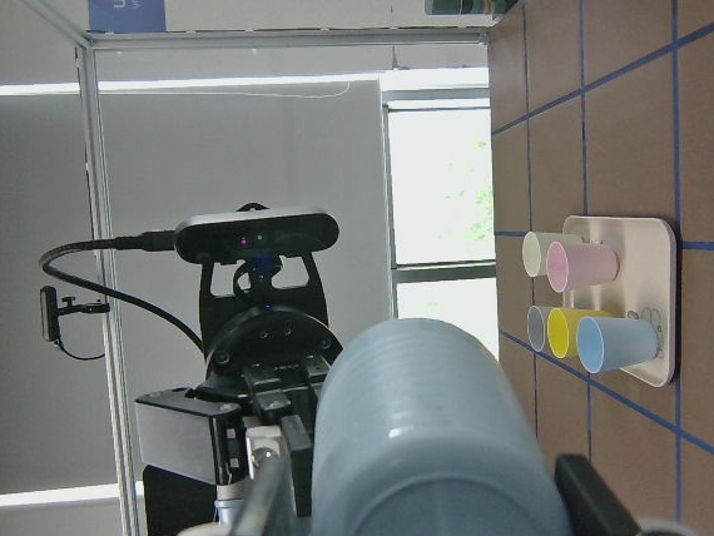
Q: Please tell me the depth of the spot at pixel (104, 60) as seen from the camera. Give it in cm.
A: Approximately 135.0 cm.
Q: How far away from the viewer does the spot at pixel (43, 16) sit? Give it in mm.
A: 1133 mm, roughly.
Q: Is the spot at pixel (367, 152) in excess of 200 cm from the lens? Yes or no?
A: yes
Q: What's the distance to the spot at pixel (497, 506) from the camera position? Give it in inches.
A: It's roughly 4.9 in from the lens.
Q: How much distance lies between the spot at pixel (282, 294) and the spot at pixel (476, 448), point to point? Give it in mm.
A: Straight line: 221 mm.
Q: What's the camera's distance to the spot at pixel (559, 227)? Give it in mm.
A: I'd say 1041 mm.
